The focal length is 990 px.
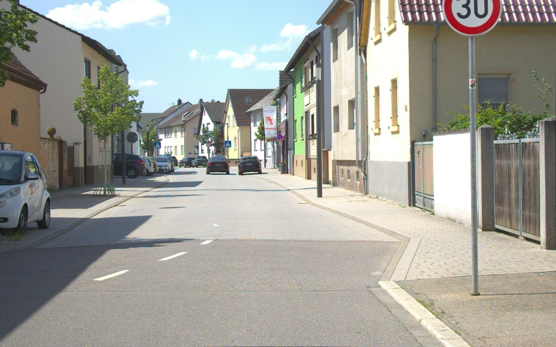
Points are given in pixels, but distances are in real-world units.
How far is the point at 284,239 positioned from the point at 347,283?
182 inches

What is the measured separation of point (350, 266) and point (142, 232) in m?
6.24

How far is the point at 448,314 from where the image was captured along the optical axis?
31.3 feet

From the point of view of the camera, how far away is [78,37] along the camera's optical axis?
4815 centimetres

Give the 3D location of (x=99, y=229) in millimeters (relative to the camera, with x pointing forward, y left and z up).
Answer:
(19605, 3496, -1163)

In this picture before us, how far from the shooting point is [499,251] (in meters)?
14.0

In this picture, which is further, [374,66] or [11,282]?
[374,66]

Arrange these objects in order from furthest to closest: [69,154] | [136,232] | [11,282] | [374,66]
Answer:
[69,154] > [374,66] > [136,232] > [11,282]

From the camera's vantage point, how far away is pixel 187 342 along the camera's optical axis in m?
8.00

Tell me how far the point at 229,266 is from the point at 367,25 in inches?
871

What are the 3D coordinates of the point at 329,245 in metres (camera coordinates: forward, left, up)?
(15.44, -0.83, -1.18)

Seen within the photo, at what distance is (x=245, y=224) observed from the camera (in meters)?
19.6

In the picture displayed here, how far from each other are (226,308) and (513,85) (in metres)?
18.4

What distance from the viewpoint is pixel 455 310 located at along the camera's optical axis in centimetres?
956

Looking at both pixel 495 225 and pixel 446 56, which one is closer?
pixel 495 225

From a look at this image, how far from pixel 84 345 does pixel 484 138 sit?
11.5m

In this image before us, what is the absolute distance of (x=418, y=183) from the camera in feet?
85.2

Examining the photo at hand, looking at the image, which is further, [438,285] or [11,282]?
[11,282]

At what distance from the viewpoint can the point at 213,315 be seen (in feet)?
30.4

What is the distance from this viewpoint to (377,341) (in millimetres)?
8056

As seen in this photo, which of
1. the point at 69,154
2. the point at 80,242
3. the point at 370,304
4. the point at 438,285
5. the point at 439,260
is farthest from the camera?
the point at 69,154

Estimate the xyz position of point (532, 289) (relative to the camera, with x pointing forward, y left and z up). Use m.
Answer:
(10.54, -2.73, -1.26)

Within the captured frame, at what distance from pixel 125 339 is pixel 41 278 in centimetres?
437
